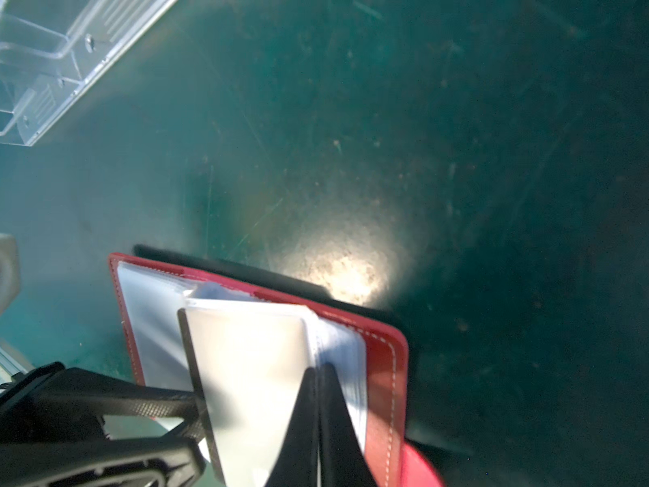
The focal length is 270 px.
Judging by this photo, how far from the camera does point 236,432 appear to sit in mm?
122

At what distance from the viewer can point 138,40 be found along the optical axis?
103mm

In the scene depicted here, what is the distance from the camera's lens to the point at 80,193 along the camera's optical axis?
0.16 meters

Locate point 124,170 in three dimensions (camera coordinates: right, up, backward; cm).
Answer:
(-10.1, 3.4, -13.0)

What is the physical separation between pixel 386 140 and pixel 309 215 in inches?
1.26

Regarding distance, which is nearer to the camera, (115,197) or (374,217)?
(374,217)

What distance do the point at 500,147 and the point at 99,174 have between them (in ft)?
0.59

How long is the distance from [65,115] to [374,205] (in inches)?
7.11

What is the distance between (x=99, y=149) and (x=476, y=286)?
0.18m

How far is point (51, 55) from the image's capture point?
0.423ft

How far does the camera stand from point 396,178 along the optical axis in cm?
7.5

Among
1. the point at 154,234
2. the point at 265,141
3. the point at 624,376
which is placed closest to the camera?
the point at 624,376

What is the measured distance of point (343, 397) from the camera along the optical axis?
86mm

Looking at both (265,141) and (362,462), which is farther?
(265,141)

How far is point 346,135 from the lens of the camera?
77 millimetres

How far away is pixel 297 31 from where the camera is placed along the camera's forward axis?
0.07m

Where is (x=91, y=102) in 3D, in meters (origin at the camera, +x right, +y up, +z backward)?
(-0.117, 0.066, -0.128)

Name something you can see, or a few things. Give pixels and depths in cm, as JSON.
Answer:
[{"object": "sleeve", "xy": [249, 358], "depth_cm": 10.8}]
